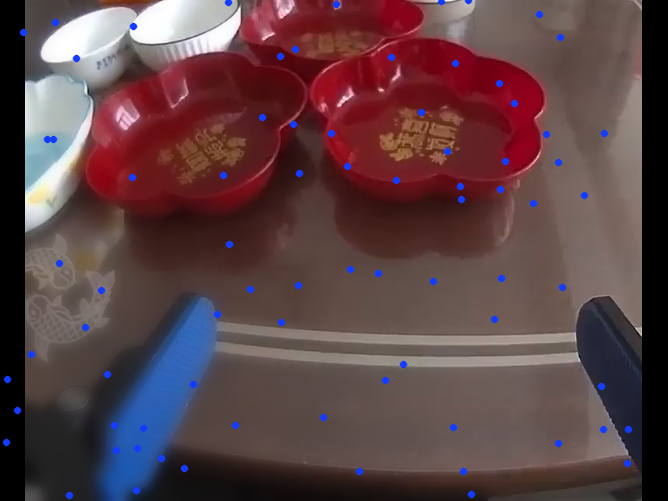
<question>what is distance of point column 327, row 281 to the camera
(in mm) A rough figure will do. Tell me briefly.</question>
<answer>Around 293 mm.</answer>
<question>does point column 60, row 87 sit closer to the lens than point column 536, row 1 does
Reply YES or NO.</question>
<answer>YES</answer>
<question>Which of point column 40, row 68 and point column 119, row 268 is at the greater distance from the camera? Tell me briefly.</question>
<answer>Point column 40, row 68 is deeper.</answer>
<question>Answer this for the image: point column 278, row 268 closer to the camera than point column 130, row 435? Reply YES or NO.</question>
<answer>NO</answer>
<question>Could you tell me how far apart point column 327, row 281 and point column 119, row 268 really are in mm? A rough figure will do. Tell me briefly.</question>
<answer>Approximately 145 mm.</answer>
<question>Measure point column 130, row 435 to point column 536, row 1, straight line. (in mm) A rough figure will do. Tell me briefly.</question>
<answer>Approximately 621 mm.</answer>
